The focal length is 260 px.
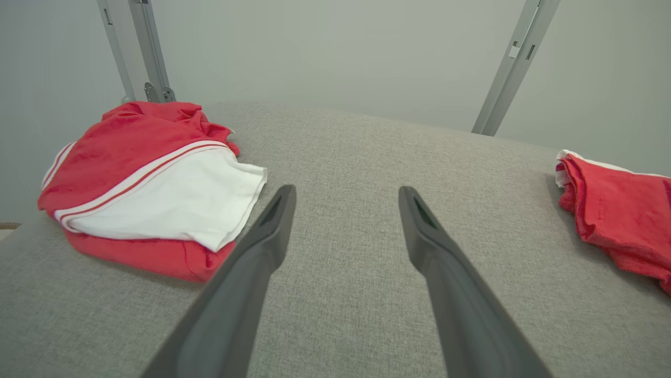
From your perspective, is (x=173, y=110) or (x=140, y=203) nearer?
(x=140, y=203)

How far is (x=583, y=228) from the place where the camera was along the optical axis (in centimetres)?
23.3

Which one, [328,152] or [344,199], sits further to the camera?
[328,152]

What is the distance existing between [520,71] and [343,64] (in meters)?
0.46

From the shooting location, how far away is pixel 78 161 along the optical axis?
22.5 cm

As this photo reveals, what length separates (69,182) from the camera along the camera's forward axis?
21.2 cm

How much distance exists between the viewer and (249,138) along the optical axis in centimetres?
34.6

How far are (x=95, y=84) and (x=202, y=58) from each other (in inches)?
10.99

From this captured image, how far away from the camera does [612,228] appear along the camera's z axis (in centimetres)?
21.9

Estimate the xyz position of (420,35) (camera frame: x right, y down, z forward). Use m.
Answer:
(0.214, -0.365, 0.634)

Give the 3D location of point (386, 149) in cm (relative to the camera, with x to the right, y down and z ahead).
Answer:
(7.0, -4.2, 34.9)

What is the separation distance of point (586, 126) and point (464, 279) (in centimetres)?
93.7

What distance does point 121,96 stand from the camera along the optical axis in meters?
0.69

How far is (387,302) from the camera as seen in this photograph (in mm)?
185

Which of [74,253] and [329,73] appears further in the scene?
[329,73]

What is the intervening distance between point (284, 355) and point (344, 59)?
70.0 cm

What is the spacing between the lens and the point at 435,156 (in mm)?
348

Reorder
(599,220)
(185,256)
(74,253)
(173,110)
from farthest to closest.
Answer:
1. (173,110)
2. (599,220)
3. (74,253)
4. (185,256)

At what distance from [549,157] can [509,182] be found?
154 mm

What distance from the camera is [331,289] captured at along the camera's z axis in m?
0.19

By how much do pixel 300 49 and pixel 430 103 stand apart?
39.4 cm

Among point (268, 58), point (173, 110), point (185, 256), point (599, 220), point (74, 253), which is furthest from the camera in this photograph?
point (268, 58)

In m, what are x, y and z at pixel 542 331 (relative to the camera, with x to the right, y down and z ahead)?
(0.150, 0.109, 0.177)
